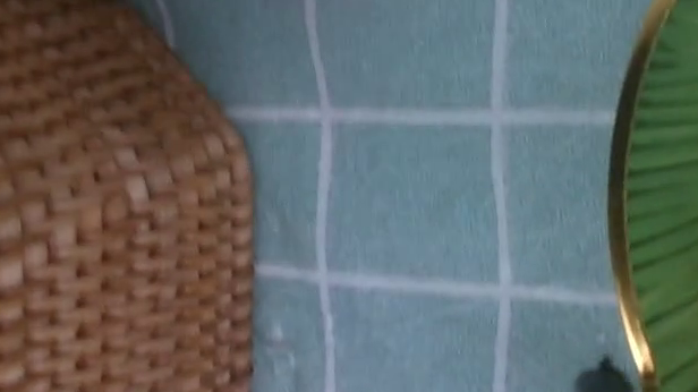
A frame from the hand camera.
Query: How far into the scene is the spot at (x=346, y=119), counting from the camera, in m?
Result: 0.262 metres
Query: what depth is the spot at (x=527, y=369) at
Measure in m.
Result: 0.240 metres
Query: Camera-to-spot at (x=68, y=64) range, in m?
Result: 0.247 metres
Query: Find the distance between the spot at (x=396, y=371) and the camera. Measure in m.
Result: 0.259 metres
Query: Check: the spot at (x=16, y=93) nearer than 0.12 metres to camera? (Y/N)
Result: N
